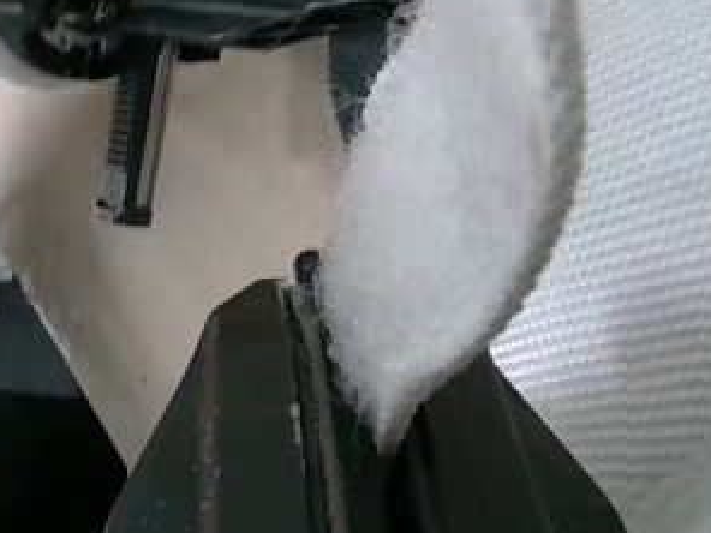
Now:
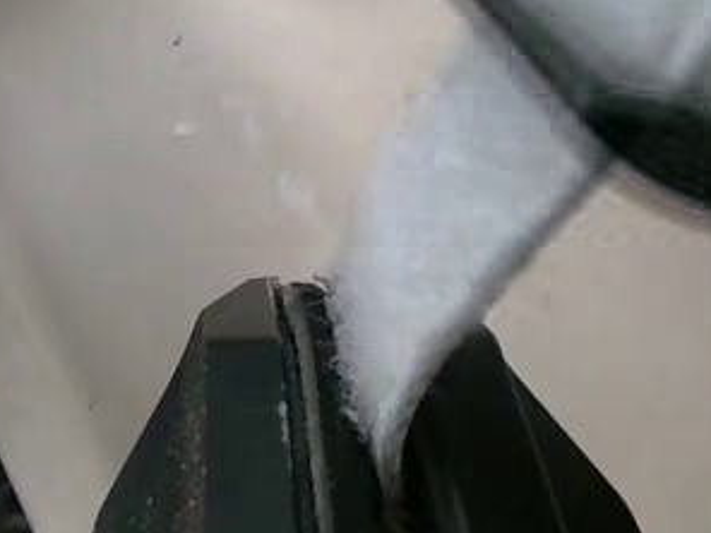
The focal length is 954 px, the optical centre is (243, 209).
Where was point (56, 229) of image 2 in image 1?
hidden
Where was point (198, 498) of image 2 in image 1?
on the gripper
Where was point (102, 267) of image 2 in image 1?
hidden
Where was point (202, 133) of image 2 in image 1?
hidden
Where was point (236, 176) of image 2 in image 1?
hidden
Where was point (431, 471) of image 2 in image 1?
on the gripper
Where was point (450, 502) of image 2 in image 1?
on the gripper
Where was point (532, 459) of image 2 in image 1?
on the gripper
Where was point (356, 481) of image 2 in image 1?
on the gripper
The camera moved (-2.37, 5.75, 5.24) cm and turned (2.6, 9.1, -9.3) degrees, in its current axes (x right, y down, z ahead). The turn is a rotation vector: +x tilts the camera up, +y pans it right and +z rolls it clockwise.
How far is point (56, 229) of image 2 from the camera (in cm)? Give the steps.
Match in image 1: hidden, so can't triangulate
Estimated depth ≈ 21.9 cm
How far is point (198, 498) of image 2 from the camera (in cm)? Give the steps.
Match in image 1: it moves with the camera, so can't triangulate
Estimated depth ≈ 6.1 cm
